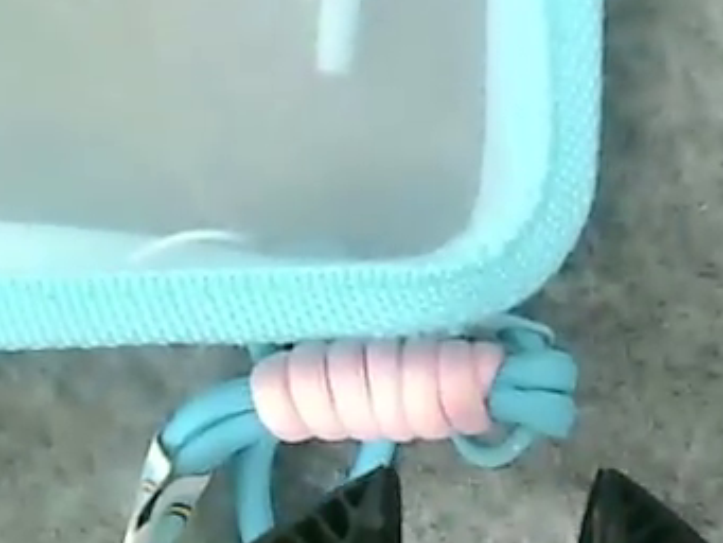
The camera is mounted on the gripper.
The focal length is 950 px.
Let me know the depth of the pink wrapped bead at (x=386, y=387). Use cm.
14.0 cm
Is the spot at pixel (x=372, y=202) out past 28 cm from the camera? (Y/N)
N
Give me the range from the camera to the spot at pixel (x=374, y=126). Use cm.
15.3 cm
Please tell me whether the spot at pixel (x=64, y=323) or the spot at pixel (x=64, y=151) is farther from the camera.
the spot at pixel (x=64, y=151)
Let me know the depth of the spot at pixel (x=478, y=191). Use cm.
15.0 cm
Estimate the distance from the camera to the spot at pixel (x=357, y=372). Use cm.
14.2 cm
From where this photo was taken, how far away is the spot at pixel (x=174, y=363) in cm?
16.3 cm
